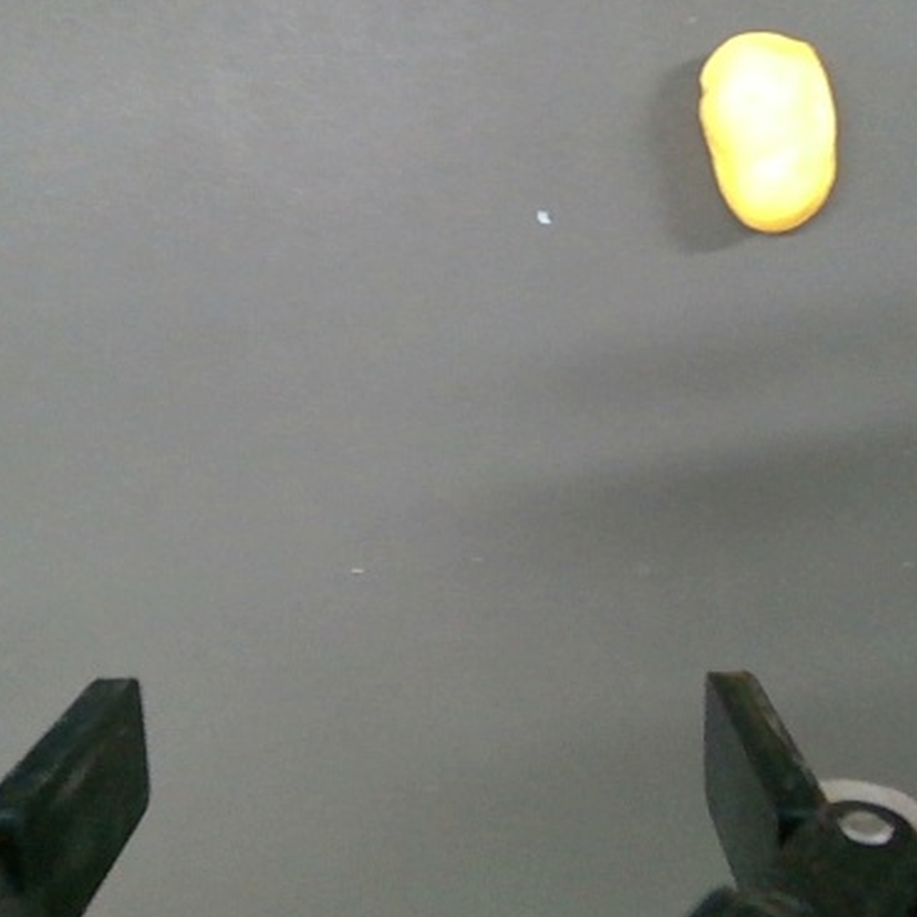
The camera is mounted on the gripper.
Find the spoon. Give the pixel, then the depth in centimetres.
The camera can't see the spoon from here.
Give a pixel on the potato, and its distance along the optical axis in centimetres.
column 772, row 132, 43.9 cm
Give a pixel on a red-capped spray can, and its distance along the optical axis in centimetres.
This photo doesn't show any red-capped spray can.
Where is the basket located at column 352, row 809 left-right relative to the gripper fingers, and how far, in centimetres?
I can't see the basket here.
